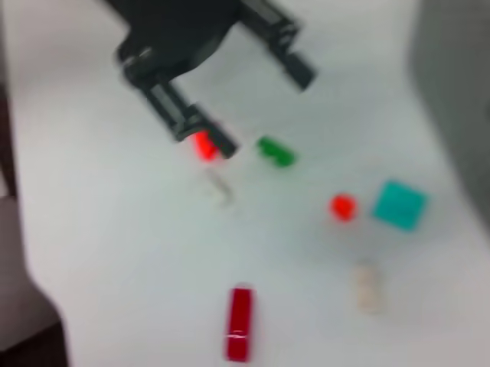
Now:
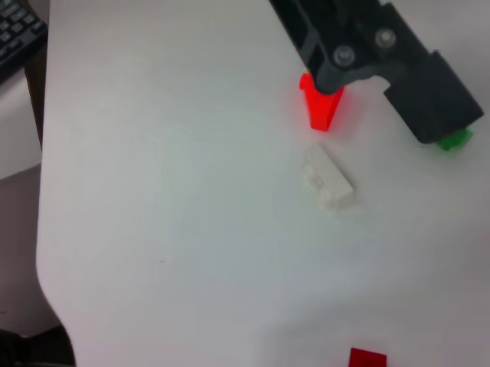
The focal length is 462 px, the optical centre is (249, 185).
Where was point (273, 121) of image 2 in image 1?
[179, 157]
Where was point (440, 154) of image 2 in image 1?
[280, 169]
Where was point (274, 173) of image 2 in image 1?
[181, 191]
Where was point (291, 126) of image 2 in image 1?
[190, 159]
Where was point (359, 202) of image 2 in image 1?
[234, 204]
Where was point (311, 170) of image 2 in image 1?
[202, 187]
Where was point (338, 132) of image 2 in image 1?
[220, 161]
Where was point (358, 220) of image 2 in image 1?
[233, 215]
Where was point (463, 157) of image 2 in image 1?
[293, 170]
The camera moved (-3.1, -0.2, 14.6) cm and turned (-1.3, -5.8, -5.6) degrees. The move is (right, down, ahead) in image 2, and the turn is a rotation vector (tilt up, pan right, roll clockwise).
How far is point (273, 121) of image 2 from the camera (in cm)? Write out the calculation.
Same point in image 1: (179, 157)
Lens distortion: small
Without the rotation = (179, 157) rotated by (1.3, 5.8, 5.6) degrees = (230, 142)
Parallax in x = 230 − 273 = -43 px
Pixels from centre = 230 − 249 = -19 px
Depth = (focal length × move right − pixels from centre × move ahead) ÷ parallax = (462 × (-3.1) − (-19) × 14.6) ÷ (-43) = (-1432.2 − (-277.4)) ÷ (-43) = -1154.8 ÷ (-43) = 26.9 cm
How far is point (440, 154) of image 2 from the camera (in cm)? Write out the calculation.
Same point in image 1: (280, 169)
Lens distortion: small
Without the rotation = (280, 169) rotated by (1.3, 5.8, 5.6) degrees = (329, 164)
Parallax in x = 329 − 440 = -111 px
Pixels from centre = 329 − 249 = 80 px
Depth = (focal length × move right − pixels from centre × move ahead) ÷ parallax = (462 × (-3.1) − 80 × 14.6) ÷ (-111) = (-1432.2 − 1168) ÷ (-111) = -2600.2 ÷ (-111) = 23.4 cm
